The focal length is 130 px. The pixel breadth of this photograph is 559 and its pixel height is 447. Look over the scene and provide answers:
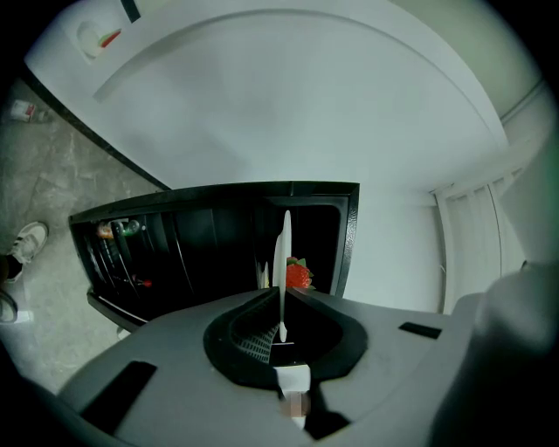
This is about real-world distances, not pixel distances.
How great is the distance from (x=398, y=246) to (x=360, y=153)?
91.4cm

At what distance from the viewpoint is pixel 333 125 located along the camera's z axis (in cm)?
45.3

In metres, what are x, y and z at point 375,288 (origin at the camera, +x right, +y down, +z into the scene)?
(0.761, 0.531, 0.865)

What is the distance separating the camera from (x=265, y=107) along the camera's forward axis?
383 mm

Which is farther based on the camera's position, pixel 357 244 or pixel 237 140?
pixel 357 244

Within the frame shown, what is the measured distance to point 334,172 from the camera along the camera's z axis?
0.788 m

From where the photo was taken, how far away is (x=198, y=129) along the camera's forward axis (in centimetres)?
43.1

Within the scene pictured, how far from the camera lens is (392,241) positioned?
0.942 m

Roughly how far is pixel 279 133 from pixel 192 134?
0.381m

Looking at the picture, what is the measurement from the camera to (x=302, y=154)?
0.638 m

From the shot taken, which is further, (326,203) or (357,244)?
(357,244)

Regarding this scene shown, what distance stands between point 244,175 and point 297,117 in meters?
0.470

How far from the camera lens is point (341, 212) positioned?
196 mm

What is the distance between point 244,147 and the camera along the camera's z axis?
56.6 cm

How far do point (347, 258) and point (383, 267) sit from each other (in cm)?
105.1

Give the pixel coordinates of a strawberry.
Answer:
(298, 274)

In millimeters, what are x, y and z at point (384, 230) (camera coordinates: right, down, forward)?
(894, 62, 963)

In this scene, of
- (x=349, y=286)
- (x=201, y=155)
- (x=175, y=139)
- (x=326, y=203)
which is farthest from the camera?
(x=349, y=286)
